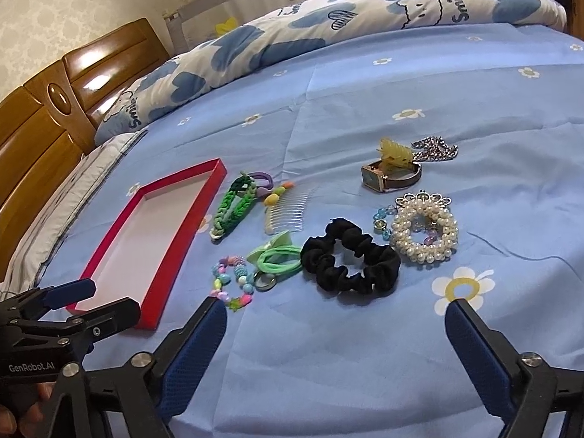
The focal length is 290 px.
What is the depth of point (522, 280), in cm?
16.9
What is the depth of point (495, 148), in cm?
29.7
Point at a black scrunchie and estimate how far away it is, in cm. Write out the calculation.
Position in the image: (316, 256)
Edge pixels: (332, 291), (367, 234)
Size in pixels = √((367 − 332)² + (291 − 234)²) = 67 px
Real size ≈ 5.3 cm
Distance = focal length × real size / size in pixels = 290 × 5.3 / 67 = 22.9 cm
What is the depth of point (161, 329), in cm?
23.9
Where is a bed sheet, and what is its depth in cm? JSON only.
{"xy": [324, 399], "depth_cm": 15.8}
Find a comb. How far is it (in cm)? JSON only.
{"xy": [285, 216], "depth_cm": 31.1}
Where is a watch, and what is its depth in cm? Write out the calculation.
Position in the image: (375, 179)
Edge pixels: (362, 175), (419, 179)
Size in pixels = √((419 − 362)² + (179 − 175)²) = 57 px
Real size ≈ 6.3 cm
Distance = focal length × real size / size in pixels = 290 × 6.3 / 57 = 32.1 cm
